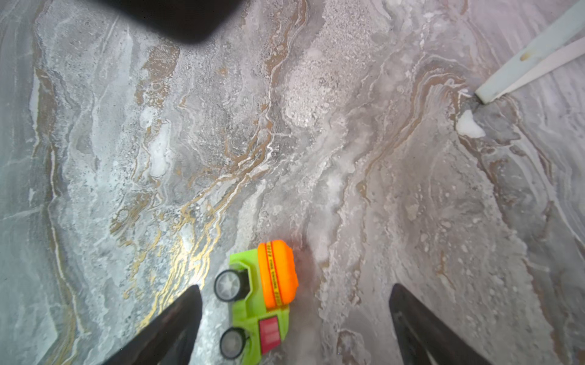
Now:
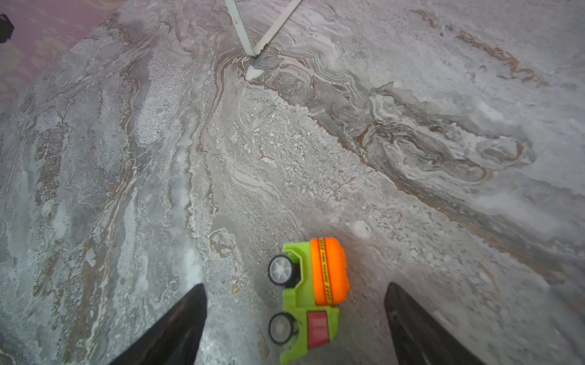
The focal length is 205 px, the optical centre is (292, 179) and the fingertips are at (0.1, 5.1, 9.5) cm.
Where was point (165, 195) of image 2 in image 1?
[299, 224]
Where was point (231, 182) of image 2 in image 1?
[389, 276]
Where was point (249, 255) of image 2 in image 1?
out of view
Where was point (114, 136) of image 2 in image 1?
[254, 76]
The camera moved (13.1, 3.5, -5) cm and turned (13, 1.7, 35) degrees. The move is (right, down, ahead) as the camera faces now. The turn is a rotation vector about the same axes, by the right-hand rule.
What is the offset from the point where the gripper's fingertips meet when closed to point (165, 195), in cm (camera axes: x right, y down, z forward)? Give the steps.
In image 1: (299, 224)
Lens distortion: small
With the camera's turn undone = (299, 224) rotated by (-13, -1.7, -35) degrees = (334, 261)
Disparity in x = 334 - 165 = 169 px
Pixels from centre = 334 - 292 = 42 px
Depth = (focal length * move right - pixels from centre * move ahead) / disparity = (205 * 13.1 - 42 * (-5)) / 169 = (2685.5 - (-210)) / 169 = 2895.5 / 169 = 17.1 cm
Right of the camera = (x - centre x) * depth / focal length = (165 - 292) * 17.1 / 205 = -10.6 cm
Down from the camera = (y - centre y) * depth / focal length = (195 - 179) * 17.1 / 205 = 1.3 cm
From the fingertips = (right, down, depth) - fingertips = (-10.6, 1.3, 17.1) - (0.1, 5.1, 9.5) = (-10.7, -3.8, 7.6) cm
Between the fingers? no
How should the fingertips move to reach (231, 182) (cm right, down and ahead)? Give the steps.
In image 1: (389, 276)
Lens distortion: small
With the camera's turn undone = (389, 276) rotated by (-13, -1.7, -35) degrees = (447, 252)
Disparity in x = 447 - 231 = 216 px
Pixels from centre = 447 - 292 = 155 px
Depth = (focal length * move right - pixels from centre * move ahead) / disparity = (205 * 13.1 - 155 * (-5)) / 216 = (2685.5 - (-775)) / 216 = 3460.5 / 216 = 16.0 cm
Right of the camera = (x - centre x) * depth / focal length = (231 - 292) * 16.0 / 205 = -4.8 cm
Down from the camera = (y - centre y) * depth / focal length = (182 - 179) * 16.0 / 205 = 0.2 cm
From the fingertips = (right, down, depth) - fingertips = (-4.8, 0.2, 16.0) - (0.1, 5.1, 9.5) = (-4.9, -4.9, 6.5) cm
Between the fingers? no
